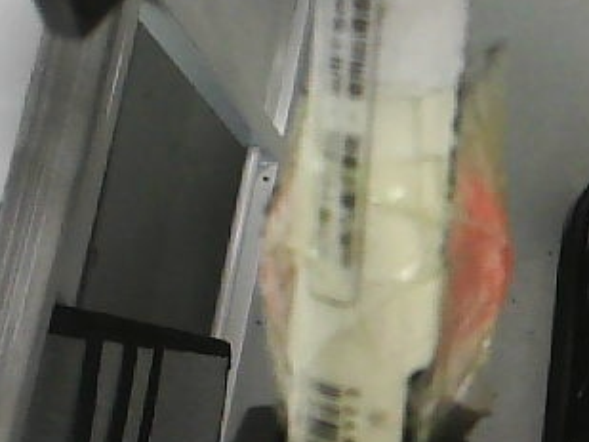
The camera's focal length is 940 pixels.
Question: Quick one: depth of pixel (572, 143) in cm? Digits only.
Answer: 108.1

Question: Camera-to-pixel (42, 79) range in cm? Digits only.
Answer: 27.1

Question: What's the length of the vector from pixel (311, 233) to pixel (27, 267) in cm? Digits only.
Answer: 18.9

Question: Has pixel (298, 246) got more than 4cm of space between it and the camera?
Answer: yes

Question: How far does the camera sit from pixel (382, 260) in cm? Digits only.
Answer: 9.0

Question: Tell me how far it is between pixel (382, 260) and pixel (42, 79). Answer in cm. Digits only.
Answer: 20.2

Question: I'd like the distance from the camera to pixel (27, 267). Answer in cm. Digits only.
Answer: 26.5

Question: Can you tell how far pixel (283, 385) is from the camera in cm? Digits only.
Answer: 10.0

